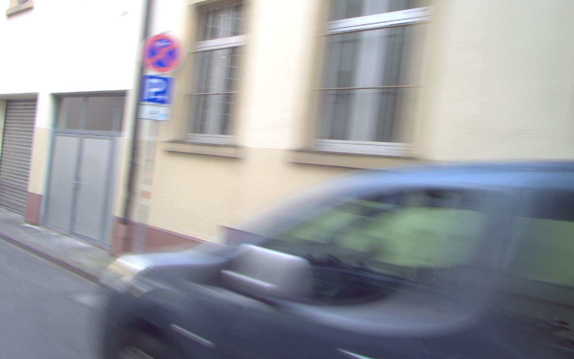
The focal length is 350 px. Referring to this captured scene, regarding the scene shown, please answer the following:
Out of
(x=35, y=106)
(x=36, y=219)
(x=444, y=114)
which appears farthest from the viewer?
(x=35, y=106)

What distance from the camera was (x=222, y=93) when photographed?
4.99m

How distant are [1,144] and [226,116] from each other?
844cm

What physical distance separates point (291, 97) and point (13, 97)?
8.40 m

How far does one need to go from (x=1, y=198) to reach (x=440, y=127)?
11126mm

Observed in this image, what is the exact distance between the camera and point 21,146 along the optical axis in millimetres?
9019

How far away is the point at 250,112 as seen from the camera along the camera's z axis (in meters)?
4.61

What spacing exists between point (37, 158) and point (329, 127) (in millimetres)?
6898

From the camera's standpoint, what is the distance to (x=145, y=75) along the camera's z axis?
5.19 meters

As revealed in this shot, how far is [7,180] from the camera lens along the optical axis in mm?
9290

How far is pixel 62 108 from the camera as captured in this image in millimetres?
7810

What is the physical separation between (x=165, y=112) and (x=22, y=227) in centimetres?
472

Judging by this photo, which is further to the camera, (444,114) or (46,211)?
(46,211)

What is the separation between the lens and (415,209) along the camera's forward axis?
1.39 m

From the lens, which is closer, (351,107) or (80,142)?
(351,107)

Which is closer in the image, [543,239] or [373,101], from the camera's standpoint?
[543,239]

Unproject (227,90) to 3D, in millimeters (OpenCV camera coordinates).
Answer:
(-846, -1198, 4902)

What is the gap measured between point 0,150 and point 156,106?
7.53 m

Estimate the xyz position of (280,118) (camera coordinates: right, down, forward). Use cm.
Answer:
(-8, -74, 436)

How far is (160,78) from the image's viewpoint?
17.0ft

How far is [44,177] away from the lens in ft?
24.8

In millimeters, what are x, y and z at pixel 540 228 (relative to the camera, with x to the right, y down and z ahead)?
(842, 157, 1173)

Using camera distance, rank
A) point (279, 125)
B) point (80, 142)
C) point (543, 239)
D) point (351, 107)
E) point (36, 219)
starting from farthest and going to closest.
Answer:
point (36, 219), point (80, 142), point (279, 125), point (351, 107), point (543, 239)
